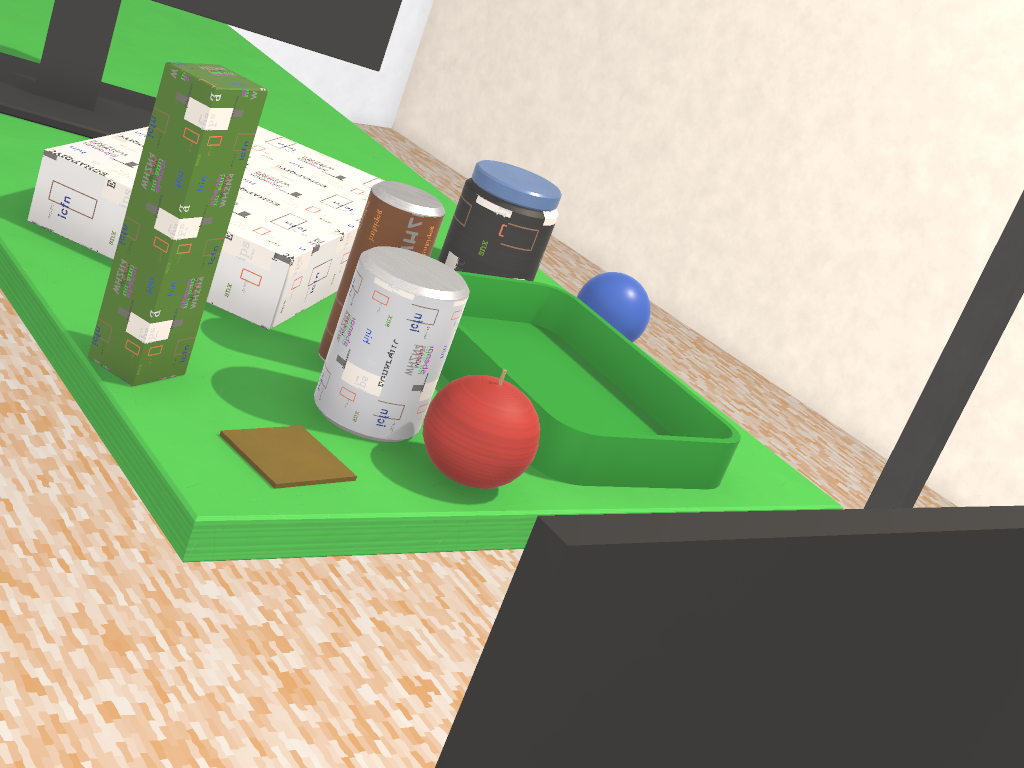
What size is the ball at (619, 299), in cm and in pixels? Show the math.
True span ~ 6.0 cm
Edge pixels: (593, 278), (647, 322)
Apparent span = sqrt((647 - 593)**2 + (322 - 278)**2) = 70 px
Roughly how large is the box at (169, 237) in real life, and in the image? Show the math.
True span ~ 20.1 cm
Edge pixels: (127, 382), (220, 65)
Apparent span = sqrt((220 - 127)**2 + (382 - 65)**2) = 330 px
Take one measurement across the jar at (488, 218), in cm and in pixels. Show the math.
True span ~ 8.7 cm
Edge pixels: (456, 207), (548, 240)
Apparent span = sqrt((548 - 456)**2 + (240 - 207)**2) = 98 px
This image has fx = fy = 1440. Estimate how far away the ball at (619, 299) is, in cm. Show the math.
Depth = focal length * true span / apparent span = 1440 * 6.0 / 70 = 123.4 cm
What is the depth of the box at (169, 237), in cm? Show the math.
Depth = focal length * true span / apparent span = 1440 * 20.1 / 330 = 87.7 cm
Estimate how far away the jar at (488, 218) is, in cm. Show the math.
Depth = focal length * true span / apparent span = 1440 * 8.7 / 98 = 127.8 cm
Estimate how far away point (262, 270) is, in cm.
102.8
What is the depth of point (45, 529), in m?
2.223
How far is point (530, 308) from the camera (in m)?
1.240
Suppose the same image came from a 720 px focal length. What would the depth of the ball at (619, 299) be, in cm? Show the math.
Depth = focal length * true span / apparent span = 720 * 6.0 / 70 = 61.7 cm
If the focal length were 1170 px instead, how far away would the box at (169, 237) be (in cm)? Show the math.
Depth = focal length * true span / apparent span = 1170 * 20.1 / 330 = 71.3 cm
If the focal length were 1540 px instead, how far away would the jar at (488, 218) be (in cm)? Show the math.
Depth = focal length * true span / apparent span = 1540 * 8.7 / 98 = 136.7 cm
